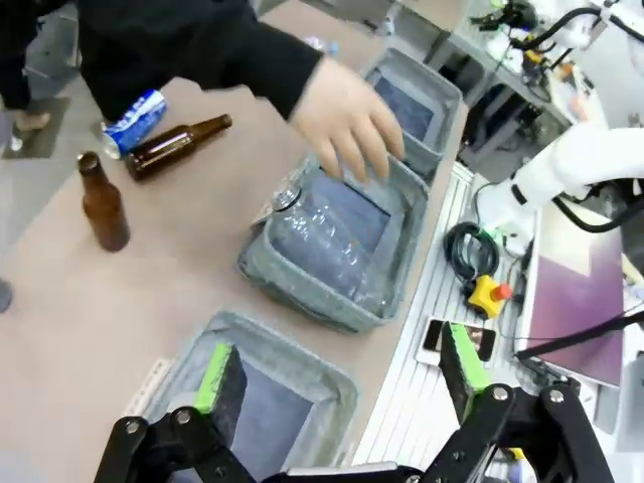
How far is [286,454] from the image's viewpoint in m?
0.441

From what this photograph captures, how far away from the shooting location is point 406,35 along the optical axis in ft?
5.895

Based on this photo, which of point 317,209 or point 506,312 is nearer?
point 317,209

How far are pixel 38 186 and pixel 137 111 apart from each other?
117.7 centimetres

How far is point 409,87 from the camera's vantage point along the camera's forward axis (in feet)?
2.722

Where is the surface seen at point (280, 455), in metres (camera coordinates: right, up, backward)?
(-0.058, -0.282, -0.438)

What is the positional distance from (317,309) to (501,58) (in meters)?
1.683

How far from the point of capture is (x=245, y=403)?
0.452 meters

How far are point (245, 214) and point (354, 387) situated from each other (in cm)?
30.9

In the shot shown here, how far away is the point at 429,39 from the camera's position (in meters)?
1.814

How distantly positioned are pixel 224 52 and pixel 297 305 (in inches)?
12.98

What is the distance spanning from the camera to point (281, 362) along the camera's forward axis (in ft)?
1.579

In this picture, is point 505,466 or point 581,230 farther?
point 581,230

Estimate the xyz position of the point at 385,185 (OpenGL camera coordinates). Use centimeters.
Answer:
(11.3, 11.1, -64.7)

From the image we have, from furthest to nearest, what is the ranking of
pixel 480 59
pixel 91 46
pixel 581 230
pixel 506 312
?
pixel 480 59, pixel 581 230, pixel 506 312, pixel 91 46

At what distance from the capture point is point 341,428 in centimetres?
42.9

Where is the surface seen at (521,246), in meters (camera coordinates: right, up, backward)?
(0.552, 0.004, -0.914)

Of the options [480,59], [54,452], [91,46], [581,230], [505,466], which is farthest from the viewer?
[480,59]

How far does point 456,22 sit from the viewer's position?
5.132ft

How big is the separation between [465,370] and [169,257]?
0.473 m

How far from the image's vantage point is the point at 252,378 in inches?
18.42

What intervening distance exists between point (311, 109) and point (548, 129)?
10.198 feet

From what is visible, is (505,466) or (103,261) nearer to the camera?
(103,261)
